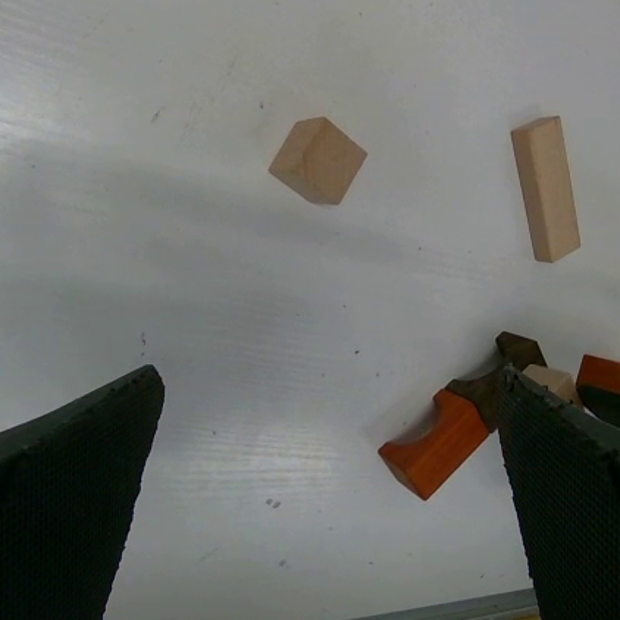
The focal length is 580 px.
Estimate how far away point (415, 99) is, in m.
0.320
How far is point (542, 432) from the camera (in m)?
0.113
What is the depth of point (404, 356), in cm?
35.1
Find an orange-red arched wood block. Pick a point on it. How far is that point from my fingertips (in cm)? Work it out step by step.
Where the fingertips would meet: pixel (324, 375), depth ≈ 14.9 cm
Orange-red arched wood block: pixel (422, 463), depth ≈ 33.5 cm
Forward = object depth - fingertip depth = 33.5 - 14.9 = 18.6 cm
Right of the fingertips ≈ 4.9 cm
Down from the fingertips ≈ 7.2 cm
Total distance = sqrt(forward^2 + right^2 + down^2) = sqrt(18.6^2 + 4.9^2 + 7.2^2) = 20.5 cm
